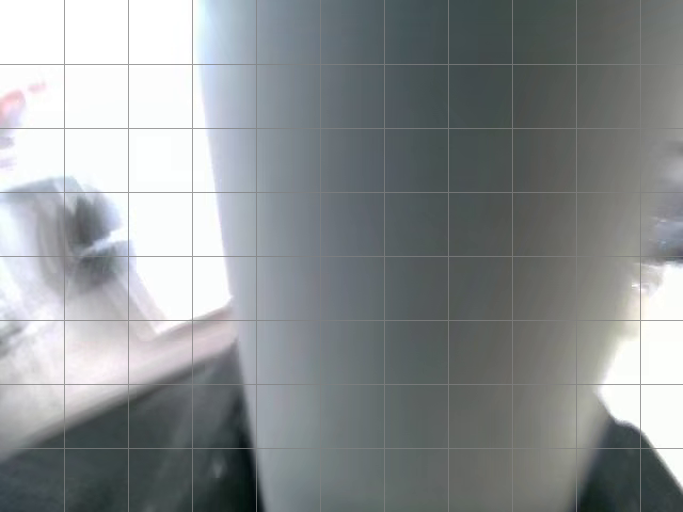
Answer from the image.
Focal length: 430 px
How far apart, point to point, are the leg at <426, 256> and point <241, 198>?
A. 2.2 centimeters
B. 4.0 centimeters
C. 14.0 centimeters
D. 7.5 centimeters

A

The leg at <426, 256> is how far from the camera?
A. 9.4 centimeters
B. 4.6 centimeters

B

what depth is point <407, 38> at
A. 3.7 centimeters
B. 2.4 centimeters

A

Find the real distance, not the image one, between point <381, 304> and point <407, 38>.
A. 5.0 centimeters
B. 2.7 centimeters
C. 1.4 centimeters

B

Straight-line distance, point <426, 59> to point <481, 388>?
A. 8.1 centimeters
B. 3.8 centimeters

B

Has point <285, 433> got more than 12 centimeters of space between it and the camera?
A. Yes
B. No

B

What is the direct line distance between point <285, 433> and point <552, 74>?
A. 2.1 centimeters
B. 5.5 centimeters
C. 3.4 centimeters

B

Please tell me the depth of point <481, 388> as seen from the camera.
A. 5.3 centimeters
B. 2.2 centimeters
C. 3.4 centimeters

A

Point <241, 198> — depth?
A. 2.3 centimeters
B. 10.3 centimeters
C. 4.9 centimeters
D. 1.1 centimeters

C

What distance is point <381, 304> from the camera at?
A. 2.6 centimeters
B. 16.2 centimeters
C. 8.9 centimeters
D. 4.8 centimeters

D

